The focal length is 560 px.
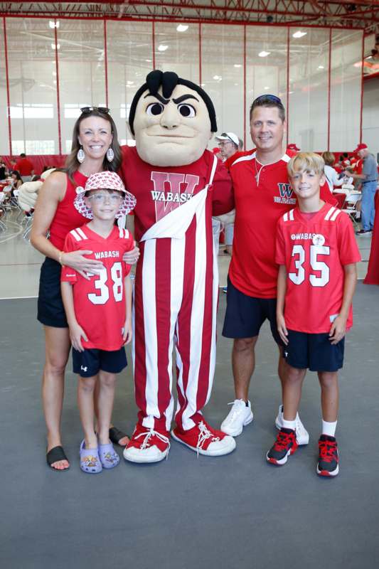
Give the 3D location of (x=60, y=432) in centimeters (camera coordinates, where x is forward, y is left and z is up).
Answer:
(279, 64, -73)

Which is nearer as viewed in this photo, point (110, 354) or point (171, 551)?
point (171, 551)

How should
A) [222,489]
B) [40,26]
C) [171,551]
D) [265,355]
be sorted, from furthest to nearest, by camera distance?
[40,26] > [265,355] > [222,489] > [171,551]

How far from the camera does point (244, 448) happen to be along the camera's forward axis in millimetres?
2691

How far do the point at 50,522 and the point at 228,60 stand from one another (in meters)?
17.8

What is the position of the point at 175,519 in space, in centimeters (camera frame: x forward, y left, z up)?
(210, 5, -87)

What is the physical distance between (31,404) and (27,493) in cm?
95

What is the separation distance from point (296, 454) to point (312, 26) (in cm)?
1840

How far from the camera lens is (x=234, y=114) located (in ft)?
60.0

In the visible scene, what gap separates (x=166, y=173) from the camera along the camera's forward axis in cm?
250

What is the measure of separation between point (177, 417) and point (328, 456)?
732 millimetres

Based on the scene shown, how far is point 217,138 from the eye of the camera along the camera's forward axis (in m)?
6.14

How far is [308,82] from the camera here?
61.1ft

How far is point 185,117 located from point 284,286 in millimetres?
871

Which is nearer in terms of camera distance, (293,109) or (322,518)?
(322,518)

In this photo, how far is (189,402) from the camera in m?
2.68

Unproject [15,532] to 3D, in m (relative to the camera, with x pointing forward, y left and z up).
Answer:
(2.03, 0.62, -0.89)

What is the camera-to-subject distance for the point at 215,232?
3914 millimetres

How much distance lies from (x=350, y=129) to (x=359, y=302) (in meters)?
15.3

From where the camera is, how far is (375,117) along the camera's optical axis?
2111cm

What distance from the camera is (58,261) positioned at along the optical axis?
2.34 m

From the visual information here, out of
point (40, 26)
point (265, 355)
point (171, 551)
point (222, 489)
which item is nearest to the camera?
point (171, 551)

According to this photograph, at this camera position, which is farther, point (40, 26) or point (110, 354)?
point (40, 26)
